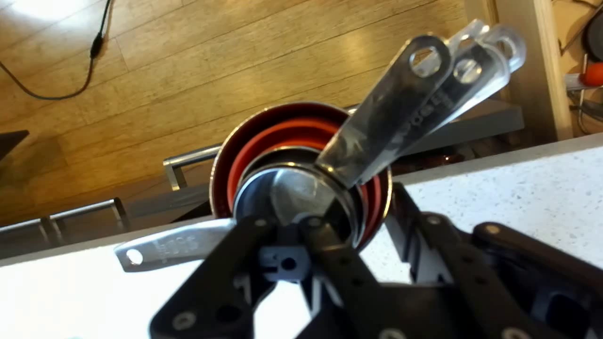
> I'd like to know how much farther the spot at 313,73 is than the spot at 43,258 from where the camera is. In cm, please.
78.3
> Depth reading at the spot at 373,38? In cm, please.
111.3
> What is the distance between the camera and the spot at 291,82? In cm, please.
121.1
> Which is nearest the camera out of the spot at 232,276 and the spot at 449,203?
spot at 232,276
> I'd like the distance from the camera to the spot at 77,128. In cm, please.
150.3
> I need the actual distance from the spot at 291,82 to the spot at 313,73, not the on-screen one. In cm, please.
8.2
